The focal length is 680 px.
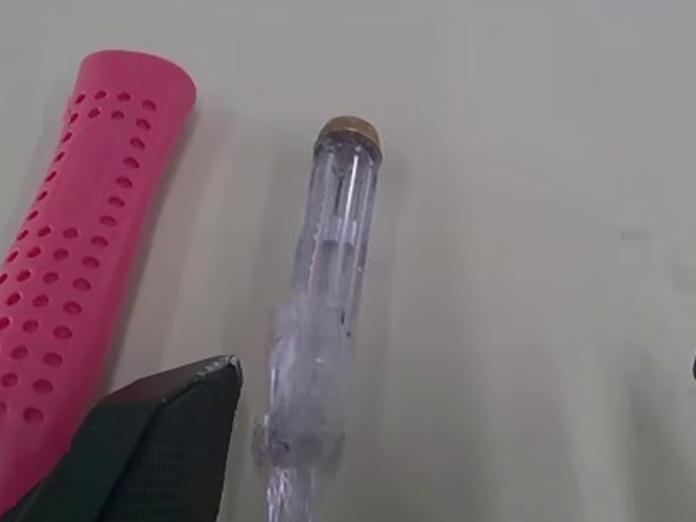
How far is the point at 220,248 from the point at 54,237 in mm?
30

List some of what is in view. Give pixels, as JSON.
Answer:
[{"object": "clear-handled screwdriver", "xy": [315, 330]}]

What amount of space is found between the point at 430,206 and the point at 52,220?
0.240 ft

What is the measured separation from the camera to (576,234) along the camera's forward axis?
0.467 ft

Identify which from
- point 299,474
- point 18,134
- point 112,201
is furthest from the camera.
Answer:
point 18,134

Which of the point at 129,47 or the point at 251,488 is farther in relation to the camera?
the point at 129,47

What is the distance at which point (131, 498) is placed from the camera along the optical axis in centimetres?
6.4

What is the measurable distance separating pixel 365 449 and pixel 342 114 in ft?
0.265

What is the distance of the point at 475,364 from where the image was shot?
124 millimetres

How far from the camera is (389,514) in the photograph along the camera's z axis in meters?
0.107

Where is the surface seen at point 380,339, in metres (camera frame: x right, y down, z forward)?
(0.006, 0.015, 0.126)

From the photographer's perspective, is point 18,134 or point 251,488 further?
point 18,134

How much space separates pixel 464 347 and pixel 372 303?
2.0cm

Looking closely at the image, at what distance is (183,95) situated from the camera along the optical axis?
0.151 metres

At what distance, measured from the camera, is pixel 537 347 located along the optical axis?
12.7 cm

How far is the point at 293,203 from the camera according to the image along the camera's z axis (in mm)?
145

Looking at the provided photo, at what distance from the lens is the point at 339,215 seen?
136mm

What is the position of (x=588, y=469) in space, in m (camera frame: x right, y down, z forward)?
(0.042, 0.036, 0.113)
